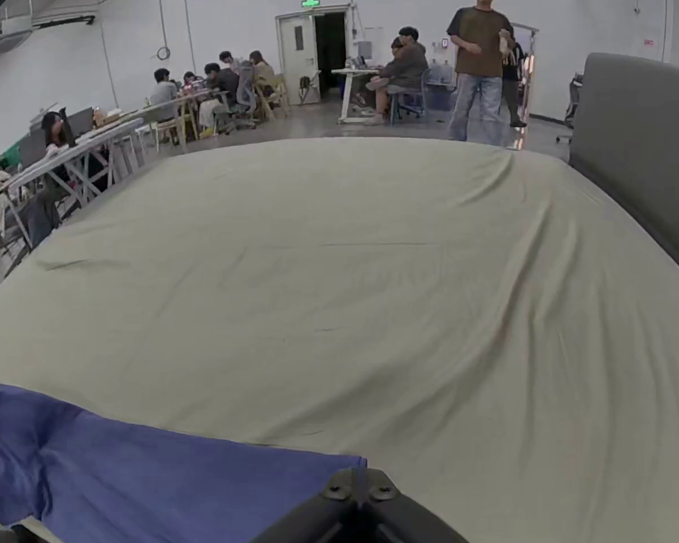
Q: Camera-wise, pixel x=197, y=134 or pixel x=513, y=317, which is closer? Answer in JSON.
A: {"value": "pixel x=513, y=317"}
Q: Camera-wise, pixel x=385, y=172 or pixel x=539, y=430, which is closer? Answer in JSON.
A: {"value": "pixel x=539, y=430"}
Q: Camera-wise, pixel x=294, y=461 or pixel x=437, y=59, which is closer? Answer in JSON.
A: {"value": "pixel x=294, y=461"}
